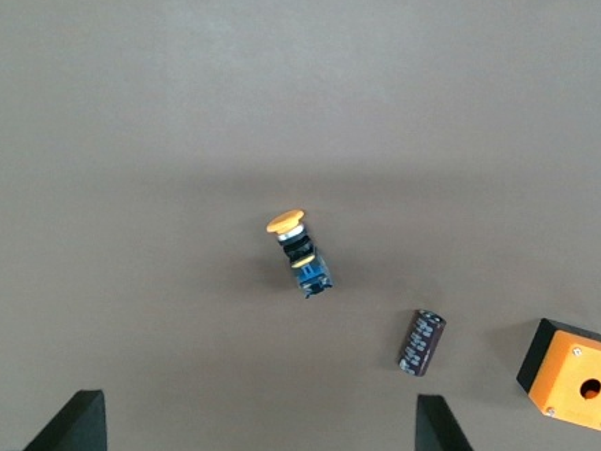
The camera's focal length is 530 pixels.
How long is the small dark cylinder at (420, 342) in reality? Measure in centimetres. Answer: 6.8 centimetres.
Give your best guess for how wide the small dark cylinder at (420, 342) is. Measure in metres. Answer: 0.034 metres.
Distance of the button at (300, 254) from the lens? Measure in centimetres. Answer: 50.0 centimetres.
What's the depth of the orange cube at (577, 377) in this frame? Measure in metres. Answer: 0.494 metres.
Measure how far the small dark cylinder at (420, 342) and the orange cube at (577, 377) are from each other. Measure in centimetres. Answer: 14.6 centimetres.
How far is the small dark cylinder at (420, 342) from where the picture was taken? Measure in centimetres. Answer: 52.6 centimetres.
